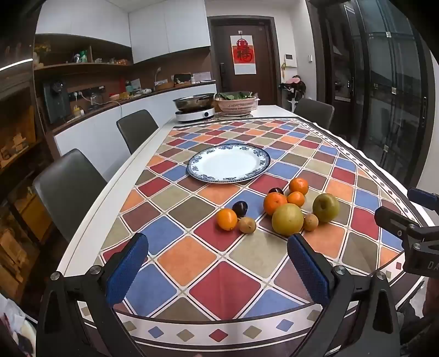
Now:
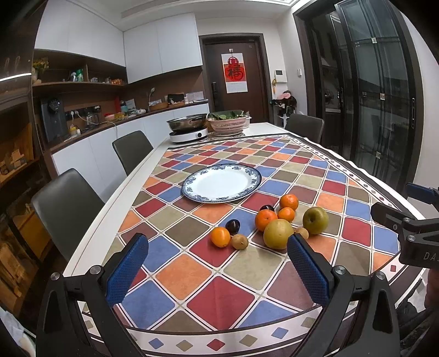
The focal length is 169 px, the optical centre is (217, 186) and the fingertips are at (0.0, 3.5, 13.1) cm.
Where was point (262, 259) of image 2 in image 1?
[270, 246]
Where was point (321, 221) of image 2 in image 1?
[332, 209]
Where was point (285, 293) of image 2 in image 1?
[293, 283]
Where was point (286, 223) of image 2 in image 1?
[296, 208]
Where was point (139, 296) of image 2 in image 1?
[140, 281]
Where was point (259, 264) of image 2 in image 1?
[267, 250]
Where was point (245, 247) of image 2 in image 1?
[253, 231]
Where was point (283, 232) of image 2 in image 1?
[293, 218]
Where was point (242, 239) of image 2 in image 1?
[250, 222]
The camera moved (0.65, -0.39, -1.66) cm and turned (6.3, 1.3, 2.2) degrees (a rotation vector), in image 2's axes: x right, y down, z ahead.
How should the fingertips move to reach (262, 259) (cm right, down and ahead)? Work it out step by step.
In image 1: (270, 246)
Lens distortion: small
With the camera's turn undone = (270, 246) rotated by (-6.3, -1.3, -2.2) degrees = (271, 265)
Disparity in x = 271 - 262 = 9 px, too small to triangulate
Depth ≈ 24.0 cm
Right of the camera ≈ 7.0 cm
Down from the camera ≈ 11.4 cm
From the fingertips = (right, down, depth) - fingertips = (7.0, 11.4, 24.0) - (0.0, 3.5, 13.1) = (7.0, 7.9, 10.9) cm
Between the fingers? no
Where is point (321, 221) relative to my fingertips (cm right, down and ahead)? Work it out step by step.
In image 1: (332, 209)
Lens distortion: too large to triangulate
Depth ≈ 24.0 cm
Right of the camera ≈ 17.4 cm
Down from the camera ≈ 5.8 cm
From the fingertips = (right, down, depth) - fingertips = (17.4, 5.8, 24.0) - (0.0, 3.5, 13.1) = (17.4, 2.3, 10.9) cm
Between the fingers? no
